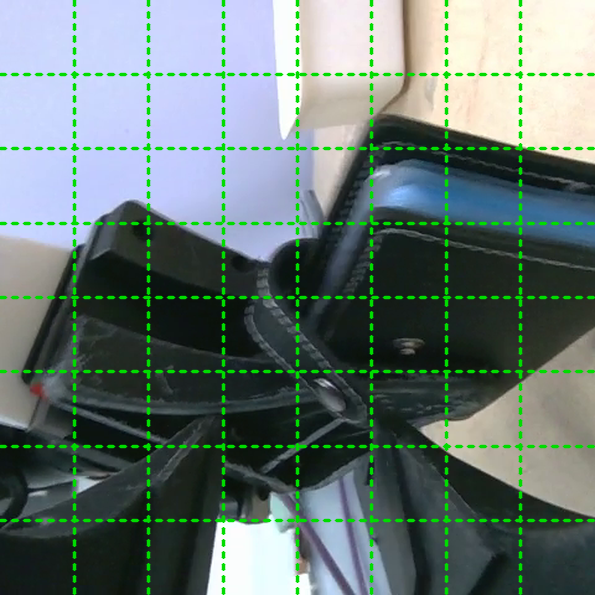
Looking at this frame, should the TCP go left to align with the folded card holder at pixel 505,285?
no
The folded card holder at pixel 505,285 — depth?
roughly 11.3 cm
